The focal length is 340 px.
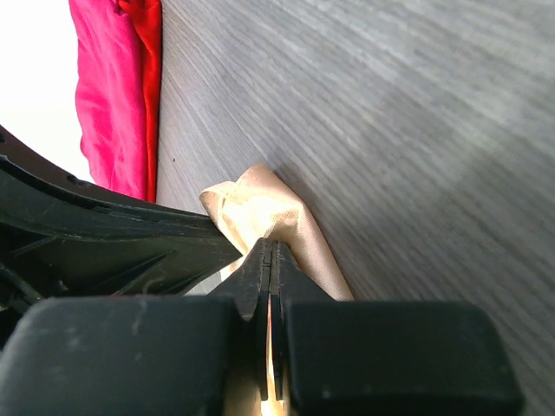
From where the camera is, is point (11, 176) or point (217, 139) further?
point (217, 139)

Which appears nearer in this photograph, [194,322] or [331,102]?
[194,322]

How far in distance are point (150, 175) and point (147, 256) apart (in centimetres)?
21.6

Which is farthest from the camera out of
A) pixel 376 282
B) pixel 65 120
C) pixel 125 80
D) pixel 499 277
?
pixel 65 120

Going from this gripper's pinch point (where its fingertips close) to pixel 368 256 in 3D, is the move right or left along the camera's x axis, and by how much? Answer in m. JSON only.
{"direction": "right", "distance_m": 0.034}

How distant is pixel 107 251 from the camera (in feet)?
0.46

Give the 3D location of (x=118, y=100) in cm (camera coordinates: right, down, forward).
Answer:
(-14.7, -9.9, 30.9)

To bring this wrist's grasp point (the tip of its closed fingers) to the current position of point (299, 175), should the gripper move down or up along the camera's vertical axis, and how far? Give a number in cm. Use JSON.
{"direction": "up", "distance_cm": 3.1}

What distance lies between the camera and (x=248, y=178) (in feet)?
0.50

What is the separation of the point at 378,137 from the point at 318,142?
29 mm

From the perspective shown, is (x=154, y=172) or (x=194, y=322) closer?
(x=194, y=322)

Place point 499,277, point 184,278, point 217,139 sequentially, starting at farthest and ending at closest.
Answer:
point 217,139
point 184,278
point 499,277

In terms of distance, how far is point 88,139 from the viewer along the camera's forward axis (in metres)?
0.43

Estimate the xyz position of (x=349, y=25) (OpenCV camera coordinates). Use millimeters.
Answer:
(22, -58, 107)

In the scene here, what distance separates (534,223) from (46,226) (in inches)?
5.65

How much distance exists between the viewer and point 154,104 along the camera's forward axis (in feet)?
0.97

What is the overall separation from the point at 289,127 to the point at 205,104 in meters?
0.09

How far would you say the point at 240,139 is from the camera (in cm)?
18.2

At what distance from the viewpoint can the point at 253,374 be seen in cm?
6.3

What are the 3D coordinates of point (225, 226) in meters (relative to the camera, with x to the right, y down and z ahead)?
(-0.026, 0.009, 0.162)

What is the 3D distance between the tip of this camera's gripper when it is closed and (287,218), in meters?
0.02

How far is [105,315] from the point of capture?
0.109 ft

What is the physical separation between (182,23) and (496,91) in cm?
21.1

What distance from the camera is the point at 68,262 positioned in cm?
13.6

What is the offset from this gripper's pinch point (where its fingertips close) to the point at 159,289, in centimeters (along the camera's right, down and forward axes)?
(-5.5, 2.2, 1.5)

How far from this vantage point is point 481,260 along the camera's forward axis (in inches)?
3.31

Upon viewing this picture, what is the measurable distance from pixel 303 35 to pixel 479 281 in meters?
0.10
